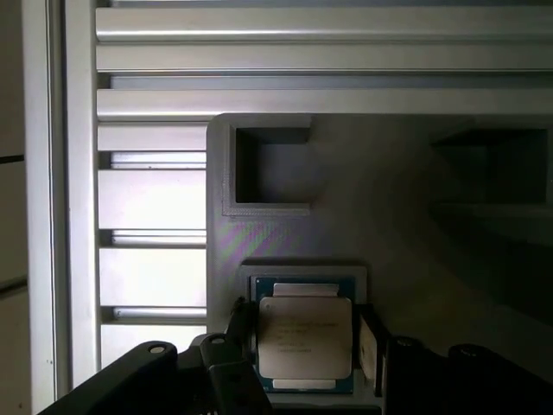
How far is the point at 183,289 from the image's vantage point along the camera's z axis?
0.571 feet

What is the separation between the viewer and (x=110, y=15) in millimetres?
168

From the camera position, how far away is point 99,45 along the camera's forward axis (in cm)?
16.9

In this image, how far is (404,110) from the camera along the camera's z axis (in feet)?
0.547

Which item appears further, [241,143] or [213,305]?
[213,305]

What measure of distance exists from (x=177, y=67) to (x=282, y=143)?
0.066 metres

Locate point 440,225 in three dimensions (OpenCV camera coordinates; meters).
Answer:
(0.079, 0.007, 0.164)

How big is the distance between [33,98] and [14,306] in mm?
1310

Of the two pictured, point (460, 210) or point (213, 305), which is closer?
point (460, 210)

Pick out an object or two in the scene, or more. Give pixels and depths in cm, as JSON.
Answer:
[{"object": "grey plastic fixture tray", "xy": [371, 225], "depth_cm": 16.4}, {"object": "cpu", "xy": [304, 340], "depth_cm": 15.4}]

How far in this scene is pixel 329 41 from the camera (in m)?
0.167

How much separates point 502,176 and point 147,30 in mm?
183

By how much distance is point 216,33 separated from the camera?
16.8 centimetres

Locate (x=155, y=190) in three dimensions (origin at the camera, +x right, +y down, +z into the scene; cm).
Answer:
(-6.1, -1.1, 17.2)

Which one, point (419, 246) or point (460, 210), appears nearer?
point (460, 210)

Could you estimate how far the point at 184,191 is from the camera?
17.2 cm

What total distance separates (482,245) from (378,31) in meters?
0.117

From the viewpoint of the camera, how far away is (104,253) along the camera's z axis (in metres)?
0.174
